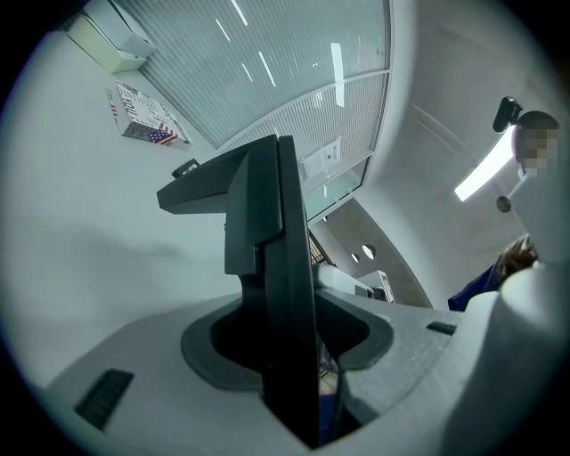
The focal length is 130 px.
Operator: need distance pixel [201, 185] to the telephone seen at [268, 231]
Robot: About 0.3 feet
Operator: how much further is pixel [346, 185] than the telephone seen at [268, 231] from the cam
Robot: About 7.1 feet
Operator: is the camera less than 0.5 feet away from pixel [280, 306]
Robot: Yes
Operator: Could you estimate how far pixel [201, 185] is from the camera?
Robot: About 0.3 feet
